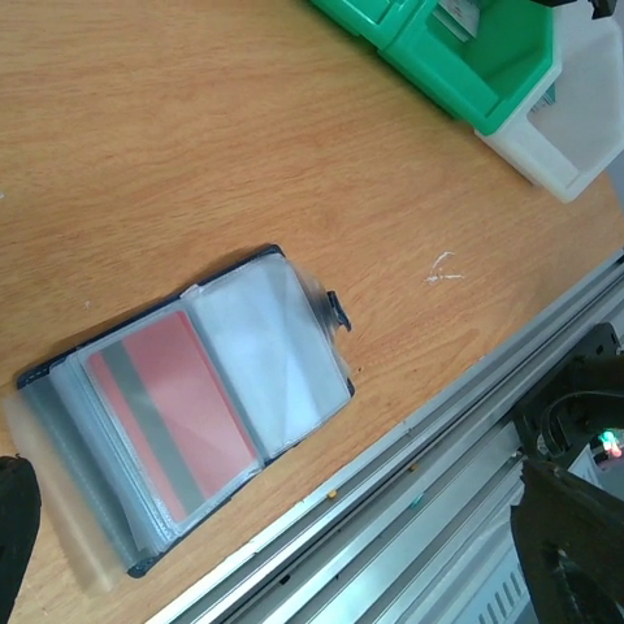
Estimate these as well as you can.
1. Project the fingertip-to-green tray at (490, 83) vector onto the approach axis: how long is it (centimetres)?
38.9 centimeters
2. In the end effector's frame, what is the left/right and up/down move toward the green tray (centimetres)?
Right: 17.4 centimeters, up: 5.7 centimeters
